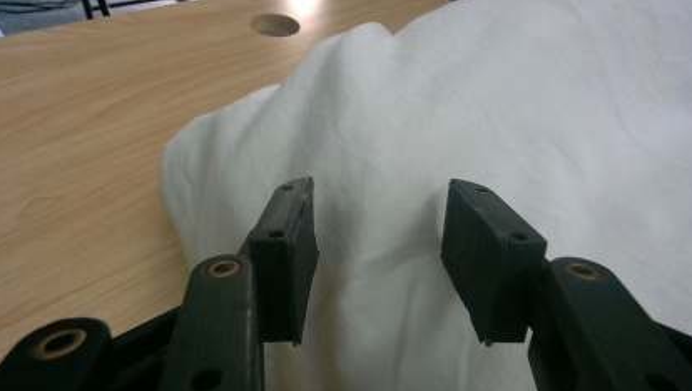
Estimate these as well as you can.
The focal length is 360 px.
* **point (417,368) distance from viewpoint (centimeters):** 8.9
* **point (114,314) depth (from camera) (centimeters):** 16.7
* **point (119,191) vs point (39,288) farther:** point (119,191)
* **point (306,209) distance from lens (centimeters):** 9.1
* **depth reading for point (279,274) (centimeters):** 7.5
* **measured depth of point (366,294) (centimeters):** 9.9
